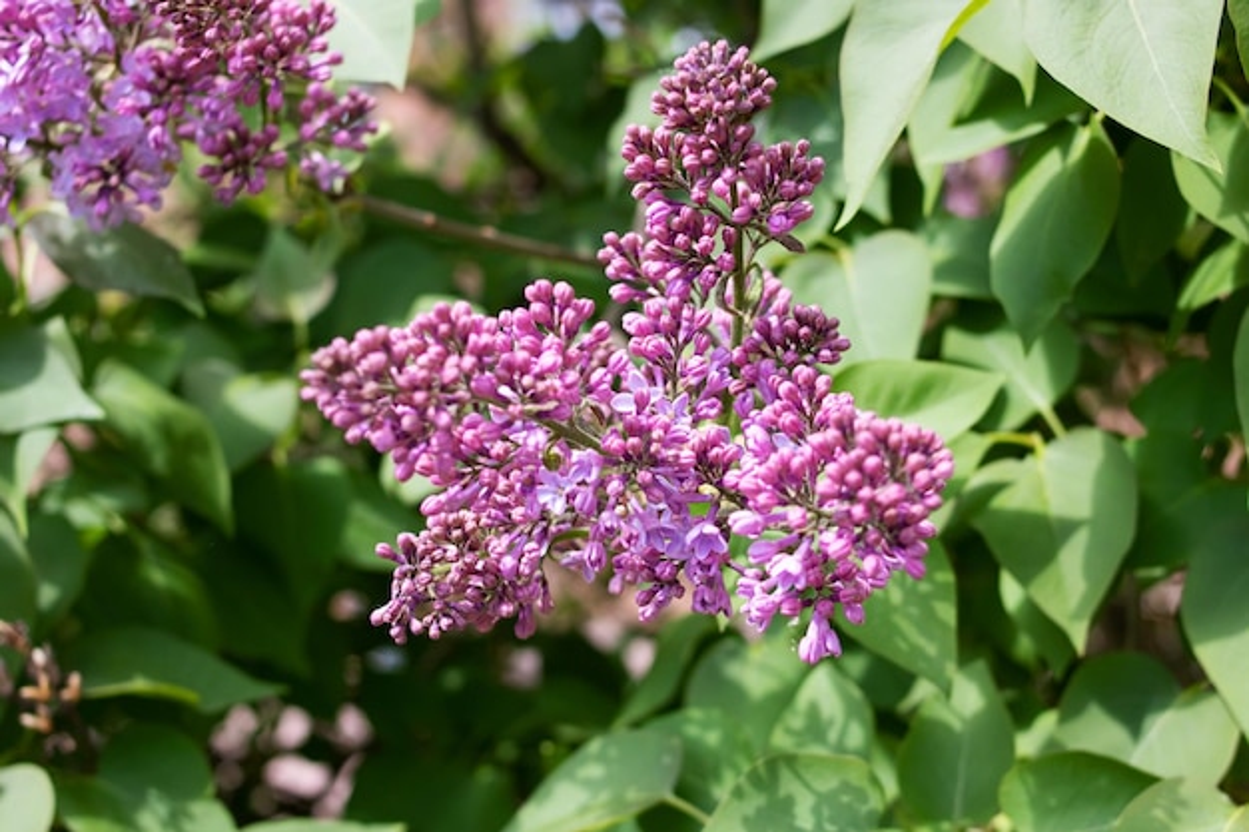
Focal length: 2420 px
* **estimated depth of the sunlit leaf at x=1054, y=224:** 0.614 m
